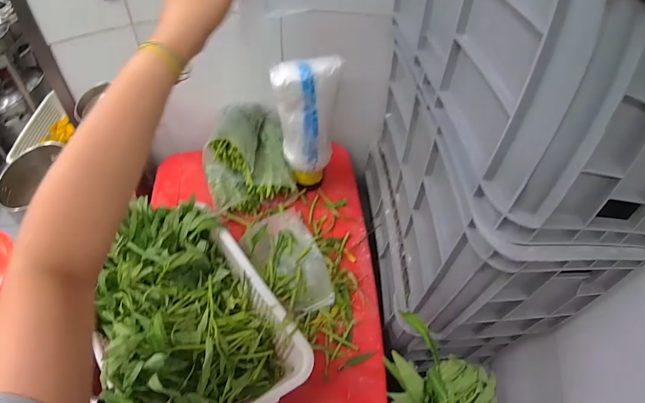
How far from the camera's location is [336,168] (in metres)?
0.890

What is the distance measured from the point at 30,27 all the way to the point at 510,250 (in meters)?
0.974

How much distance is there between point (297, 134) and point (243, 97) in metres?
0.351

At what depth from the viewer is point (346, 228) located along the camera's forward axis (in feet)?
2.575

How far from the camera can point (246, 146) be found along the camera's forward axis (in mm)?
744

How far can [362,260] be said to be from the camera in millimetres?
743

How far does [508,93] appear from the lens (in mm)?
312

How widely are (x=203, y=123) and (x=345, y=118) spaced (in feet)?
1.215

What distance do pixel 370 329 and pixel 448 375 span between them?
0.349 metres

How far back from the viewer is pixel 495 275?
408 millimetres

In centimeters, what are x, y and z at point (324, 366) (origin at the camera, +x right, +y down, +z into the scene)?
(1.2, 28.9, 60.8)

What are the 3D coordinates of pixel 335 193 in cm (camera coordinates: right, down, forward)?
(2.9, -1.8, 84.3)

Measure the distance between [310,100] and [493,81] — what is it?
351mm

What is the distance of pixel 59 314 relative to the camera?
0.207 meters

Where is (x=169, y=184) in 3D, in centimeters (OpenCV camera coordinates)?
(-35.5, -4.6, 81.3)

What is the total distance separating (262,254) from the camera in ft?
2.319

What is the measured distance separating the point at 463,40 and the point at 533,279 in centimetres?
31.9

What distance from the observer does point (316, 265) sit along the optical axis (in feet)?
2.291
